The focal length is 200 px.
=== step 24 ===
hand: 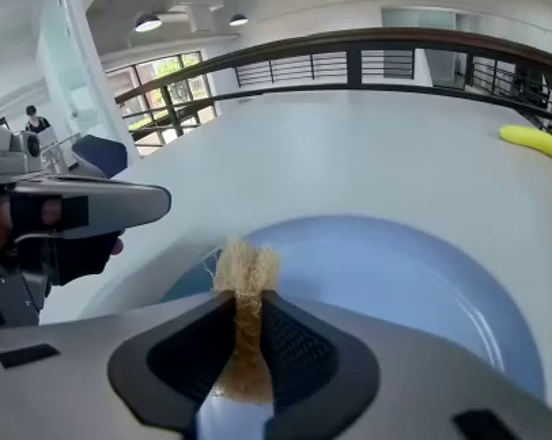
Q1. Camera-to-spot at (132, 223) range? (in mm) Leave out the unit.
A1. 130

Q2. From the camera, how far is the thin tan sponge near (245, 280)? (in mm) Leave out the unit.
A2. 116

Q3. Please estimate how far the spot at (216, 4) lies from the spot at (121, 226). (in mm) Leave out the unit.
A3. 6046

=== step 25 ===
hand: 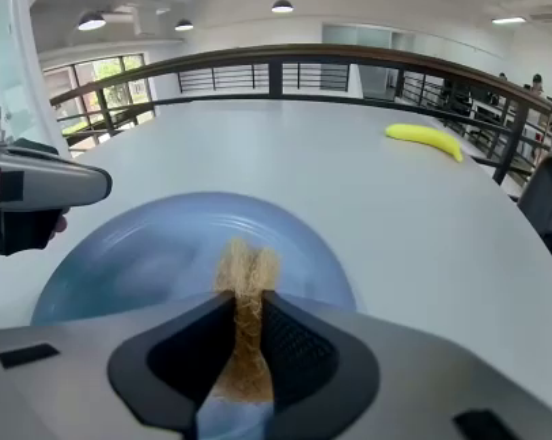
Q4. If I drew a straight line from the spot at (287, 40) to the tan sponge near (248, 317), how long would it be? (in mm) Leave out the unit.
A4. 6502

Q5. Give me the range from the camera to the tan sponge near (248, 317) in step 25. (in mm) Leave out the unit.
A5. 108

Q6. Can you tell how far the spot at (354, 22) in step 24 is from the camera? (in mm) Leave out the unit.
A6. 3780

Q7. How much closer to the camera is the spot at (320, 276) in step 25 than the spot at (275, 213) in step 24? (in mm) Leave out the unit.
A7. 69

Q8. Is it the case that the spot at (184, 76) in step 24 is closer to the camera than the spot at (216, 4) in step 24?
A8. Yes.

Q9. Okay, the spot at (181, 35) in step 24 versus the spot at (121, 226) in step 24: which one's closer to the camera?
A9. spot at (121, 226) in step 24

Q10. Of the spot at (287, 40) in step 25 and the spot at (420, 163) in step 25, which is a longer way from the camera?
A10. spot at (287, 40) in step 25

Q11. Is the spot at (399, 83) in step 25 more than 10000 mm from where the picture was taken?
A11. No.

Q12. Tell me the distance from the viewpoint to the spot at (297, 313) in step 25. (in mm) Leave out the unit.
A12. 86

